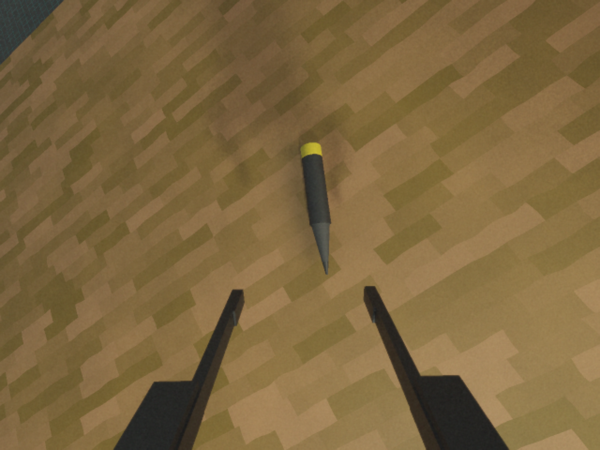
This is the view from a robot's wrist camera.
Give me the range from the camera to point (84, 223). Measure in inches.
~11.9 inches
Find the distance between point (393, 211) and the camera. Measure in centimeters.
~20.8 centimeters
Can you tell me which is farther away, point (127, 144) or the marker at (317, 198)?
point (127, 144)
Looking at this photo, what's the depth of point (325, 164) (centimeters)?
~23.1 centimeters
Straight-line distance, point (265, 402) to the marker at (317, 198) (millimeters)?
~173 millimeters
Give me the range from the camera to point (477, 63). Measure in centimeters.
~20.8 centimeters
